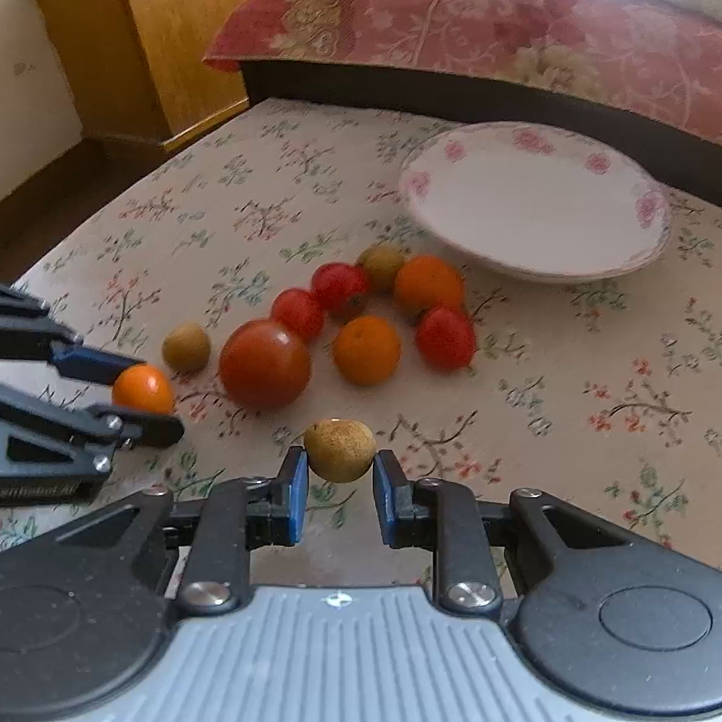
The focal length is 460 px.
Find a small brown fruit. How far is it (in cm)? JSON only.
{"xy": [339, 450], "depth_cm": 13.9}
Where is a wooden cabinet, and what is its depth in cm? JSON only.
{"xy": [163, 25], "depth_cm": 62.7}
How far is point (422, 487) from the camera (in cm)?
10.2
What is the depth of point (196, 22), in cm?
67.2
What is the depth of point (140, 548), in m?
0.066
